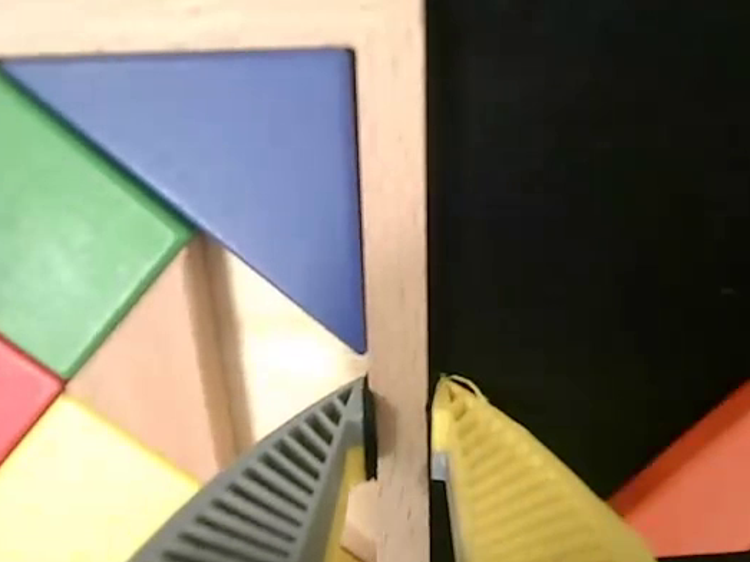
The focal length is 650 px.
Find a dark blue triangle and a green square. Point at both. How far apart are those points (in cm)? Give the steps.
Dark blue triangle: at (243, 136), depth: about 10.3 cm
Green square: at (70, 240), depth: about 11.0 cm
Offset in the image plane: about 3.4 cm
Depth offset = 11.0 - 10.3 = 0.7 cm
Straight-line distance = sqrt(offset in the image plane^2 + depth offset^2) = sqrt(3.4^2 + 0.7^2) = 3.5 cm
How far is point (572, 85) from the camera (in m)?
0.101
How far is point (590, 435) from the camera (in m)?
0.125
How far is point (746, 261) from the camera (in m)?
0.113
